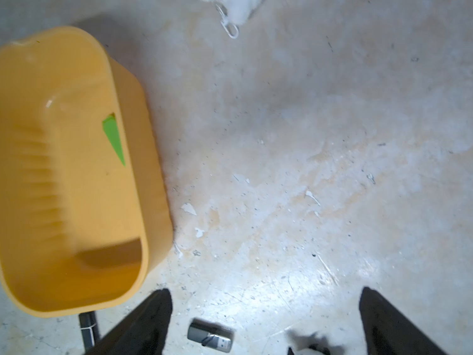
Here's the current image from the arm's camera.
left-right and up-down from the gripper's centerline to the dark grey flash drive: 5 centimeters to the left, 17 centimeters down
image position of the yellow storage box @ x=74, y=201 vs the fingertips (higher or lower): Higher
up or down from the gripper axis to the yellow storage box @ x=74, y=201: Down
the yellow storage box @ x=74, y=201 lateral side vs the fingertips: Left
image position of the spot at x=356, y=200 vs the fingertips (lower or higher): Higher
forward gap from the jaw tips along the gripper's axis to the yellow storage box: 17 centimeters
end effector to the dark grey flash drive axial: 8 centimeters
